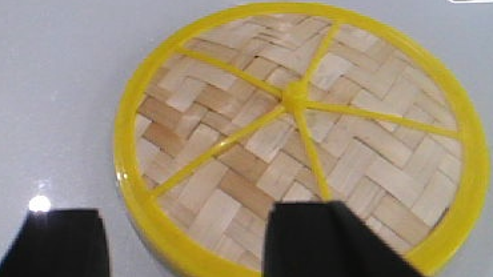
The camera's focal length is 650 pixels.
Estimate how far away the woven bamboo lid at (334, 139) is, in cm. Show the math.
Physical size ≈ 21.9 cm
Endpoints: (119, 187), (474, 109)
Size in the image = √((474 - 119)² + (187 - 109)²) = 363 px
Distance from the camera = focal length · physical size / size in the image = 650 · 21.9 / 363 = 39.2 cm
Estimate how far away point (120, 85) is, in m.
0.455
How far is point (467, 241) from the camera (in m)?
0.367
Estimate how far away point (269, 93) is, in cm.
39.2
